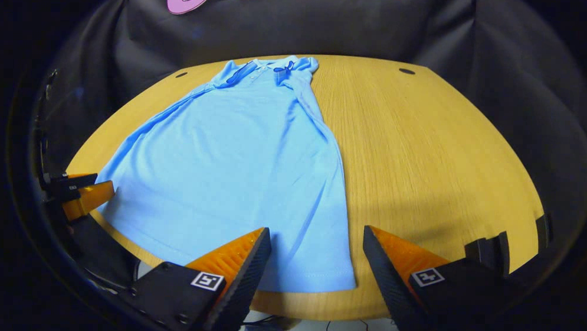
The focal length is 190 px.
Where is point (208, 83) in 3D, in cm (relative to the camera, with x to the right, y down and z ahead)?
(-22.9, -23.5, 41.2)

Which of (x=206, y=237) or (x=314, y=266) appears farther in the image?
(x=206, y=237)

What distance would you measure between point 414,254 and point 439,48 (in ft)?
2.899

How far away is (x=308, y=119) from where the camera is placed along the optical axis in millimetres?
282

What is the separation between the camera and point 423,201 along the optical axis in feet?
0.547

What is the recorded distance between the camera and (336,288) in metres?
0.122

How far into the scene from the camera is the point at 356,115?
0.922ft

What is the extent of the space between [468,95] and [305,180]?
0.981 meters

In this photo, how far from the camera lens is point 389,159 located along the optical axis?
0.212m

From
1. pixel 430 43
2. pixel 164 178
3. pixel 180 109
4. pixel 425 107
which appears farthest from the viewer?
pixel 430 43

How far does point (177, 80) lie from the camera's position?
53.9cm

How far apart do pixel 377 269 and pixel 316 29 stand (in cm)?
73.9

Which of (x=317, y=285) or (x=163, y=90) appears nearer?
(x=317, y=285)

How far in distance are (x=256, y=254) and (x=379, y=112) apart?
29.7 cm

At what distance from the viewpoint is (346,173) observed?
0.204 meters

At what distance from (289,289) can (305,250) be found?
0.044 metres

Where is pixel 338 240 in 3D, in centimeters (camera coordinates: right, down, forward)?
(3.8, 7.6, 15.3)

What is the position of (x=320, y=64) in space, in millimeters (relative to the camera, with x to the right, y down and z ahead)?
(74, -344, 488)

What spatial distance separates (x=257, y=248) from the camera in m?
0.119

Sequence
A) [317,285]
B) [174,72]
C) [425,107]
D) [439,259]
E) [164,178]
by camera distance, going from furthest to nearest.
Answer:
[174,72] → [425,107] → [164,178] → [317,285] → [439,259]

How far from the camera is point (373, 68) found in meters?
0.460

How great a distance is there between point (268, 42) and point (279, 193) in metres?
0.662

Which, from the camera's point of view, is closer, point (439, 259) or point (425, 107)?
point (439, 259)
